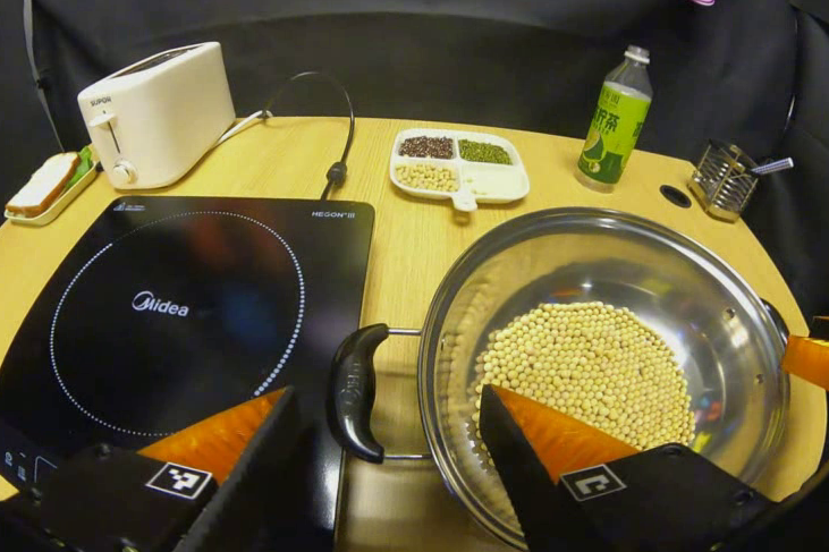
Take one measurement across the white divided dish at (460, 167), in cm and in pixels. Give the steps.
Real size ≈ 15.3 cm
Edge pixels: (389, 162), (528, 178)
Size in the image = √((528 − 389)² + (178 − 162)²) = 140 px
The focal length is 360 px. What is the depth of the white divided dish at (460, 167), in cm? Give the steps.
Depth = focal length × real size / size in the image = 360 × 15.3 / 140 = 39.3 cm
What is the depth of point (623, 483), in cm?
6.0
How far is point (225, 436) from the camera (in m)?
0.10
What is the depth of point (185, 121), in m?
0.34
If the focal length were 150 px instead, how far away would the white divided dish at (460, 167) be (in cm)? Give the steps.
Depth = focal length × real size / size in the image = 150 × 15.3 / 140 = 16.4 cm
